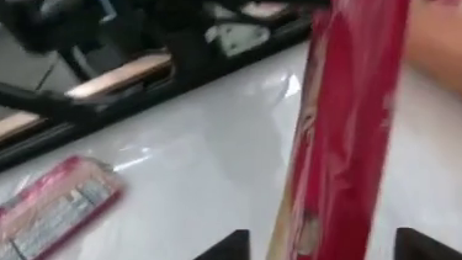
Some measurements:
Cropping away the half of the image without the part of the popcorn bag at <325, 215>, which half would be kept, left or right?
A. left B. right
B.
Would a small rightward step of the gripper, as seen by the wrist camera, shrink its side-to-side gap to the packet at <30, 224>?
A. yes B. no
B.
